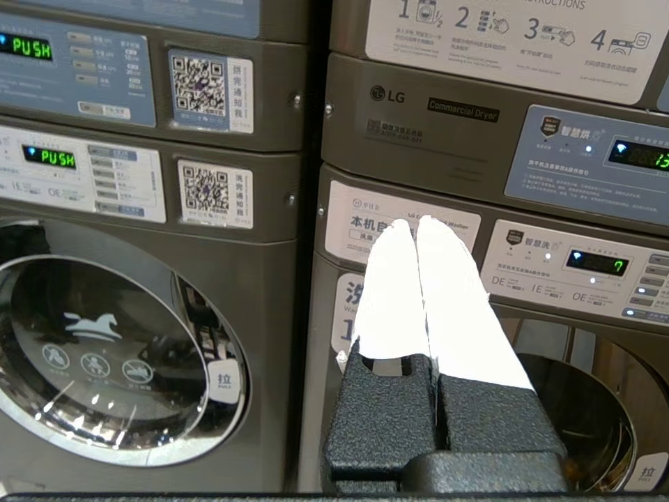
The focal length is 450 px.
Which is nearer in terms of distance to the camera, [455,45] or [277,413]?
[455,45]

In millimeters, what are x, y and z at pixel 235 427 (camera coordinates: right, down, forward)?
(-181, 323, 857)

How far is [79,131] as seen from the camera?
59.6cm

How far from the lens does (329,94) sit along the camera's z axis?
0.527 m

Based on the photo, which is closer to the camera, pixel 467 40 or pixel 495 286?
pixel 467 40

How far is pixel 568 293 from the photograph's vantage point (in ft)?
1.787

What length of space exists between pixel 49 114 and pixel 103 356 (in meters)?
0.423

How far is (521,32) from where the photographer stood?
16.52 inches

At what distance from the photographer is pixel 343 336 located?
0.671 m

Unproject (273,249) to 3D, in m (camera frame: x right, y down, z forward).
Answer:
(-0.086, -0.002, 0.663)

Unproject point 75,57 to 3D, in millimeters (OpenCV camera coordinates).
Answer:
(-295, -222, 547)

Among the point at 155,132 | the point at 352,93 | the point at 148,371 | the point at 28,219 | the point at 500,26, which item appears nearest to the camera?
the point at 500,26

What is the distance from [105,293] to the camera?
75.4cm

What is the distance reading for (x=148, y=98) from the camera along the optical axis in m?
0.561

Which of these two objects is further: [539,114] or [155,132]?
[155,132]

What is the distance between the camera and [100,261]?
0.714m

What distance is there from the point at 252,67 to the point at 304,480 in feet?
2.519

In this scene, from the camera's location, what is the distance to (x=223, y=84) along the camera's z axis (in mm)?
544

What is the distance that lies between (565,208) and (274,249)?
388mm

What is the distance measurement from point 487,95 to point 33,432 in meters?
1.026

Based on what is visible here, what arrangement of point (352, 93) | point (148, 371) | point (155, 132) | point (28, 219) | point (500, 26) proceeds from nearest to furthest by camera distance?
point (500, 26), point (352, 93), point (155, 132), point (28, 219), point (148, 371)

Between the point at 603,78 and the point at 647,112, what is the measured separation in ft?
0.194

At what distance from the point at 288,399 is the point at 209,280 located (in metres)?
0.291
